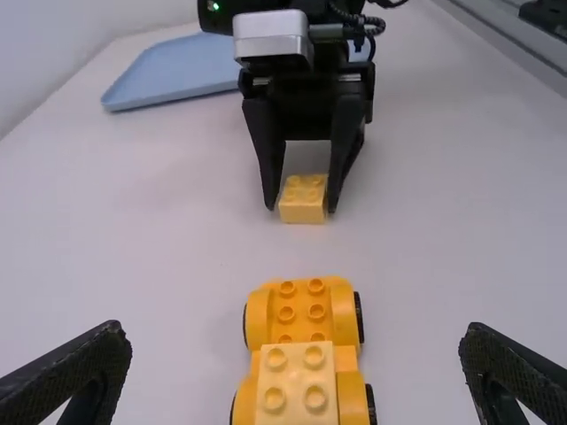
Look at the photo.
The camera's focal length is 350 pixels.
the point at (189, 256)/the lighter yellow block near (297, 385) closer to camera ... lighter yellow block near (297, 385)
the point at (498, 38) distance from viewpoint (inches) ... 16.5
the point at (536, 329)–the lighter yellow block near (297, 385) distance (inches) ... 5.1
